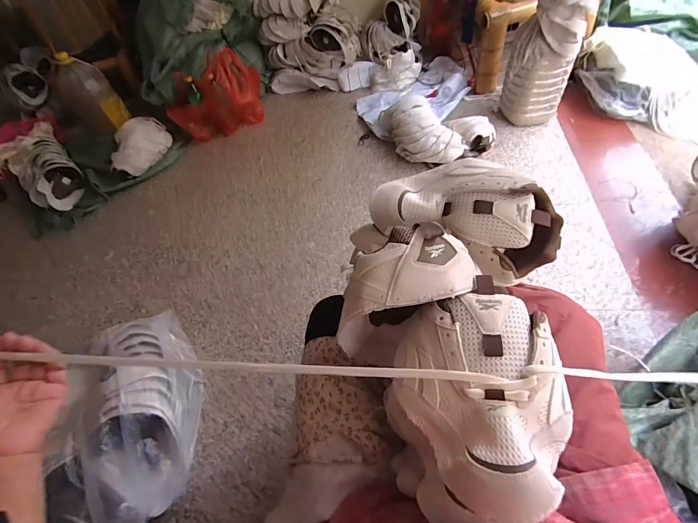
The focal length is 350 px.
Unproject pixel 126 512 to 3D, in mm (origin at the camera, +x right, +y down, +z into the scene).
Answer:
(-402, 455, 641)

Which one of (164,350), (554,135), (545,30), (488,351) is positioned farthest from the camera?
(554,135)

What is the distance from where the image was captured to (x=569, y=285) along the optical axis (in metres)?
0.938

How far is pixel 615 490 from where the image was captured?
0.345 meters

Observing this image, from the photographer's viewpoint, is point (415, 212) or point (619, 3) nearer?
point (415, 212)

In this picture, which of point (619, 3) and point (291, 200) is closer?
point (291, 200)

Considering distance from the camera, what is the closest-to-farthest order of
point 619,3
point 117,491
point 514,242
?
1. point 514,242
2. point 117,491
3. point 619,3

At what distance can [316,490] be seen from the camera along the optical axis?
0.386 meters

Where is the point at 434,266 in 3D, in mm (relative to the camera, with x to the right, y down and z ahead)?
(79, 5, 328)

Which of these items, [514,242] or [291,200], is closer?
[514,242]

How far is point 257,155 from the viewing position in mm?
1455

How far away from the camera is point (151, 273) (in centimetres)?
113.1

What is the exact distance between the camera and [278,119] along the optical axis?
5.335ft

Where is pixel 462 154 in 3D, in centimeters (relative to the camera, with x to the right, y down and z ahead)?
(37.5, -35.7, 117.4)

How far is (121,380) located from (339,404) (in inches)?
20.62

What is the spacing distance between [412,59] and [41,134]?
5.355 feet

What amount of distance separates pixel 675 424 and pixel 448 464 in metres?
0.496

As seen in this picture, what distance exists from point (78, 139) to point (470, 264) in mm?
1630

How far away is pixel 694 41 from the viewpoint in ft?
4.349

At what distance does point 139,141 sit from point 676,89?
78.54 inches

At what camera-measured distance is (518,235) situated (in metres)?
0.368

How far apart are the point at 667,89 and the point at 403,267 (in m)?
1.547

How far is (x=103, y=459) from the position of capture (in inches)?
25.73
